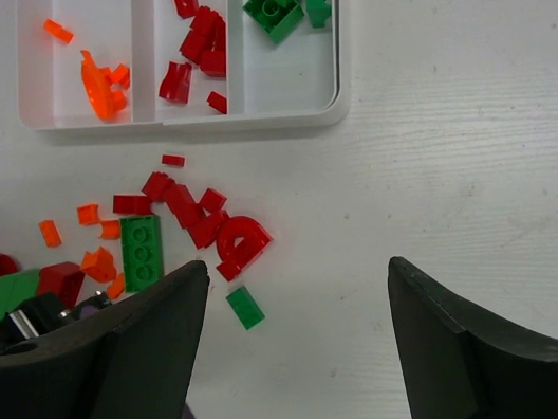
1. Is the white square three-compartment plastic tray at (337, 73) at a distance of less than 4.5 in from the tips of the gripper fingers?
no
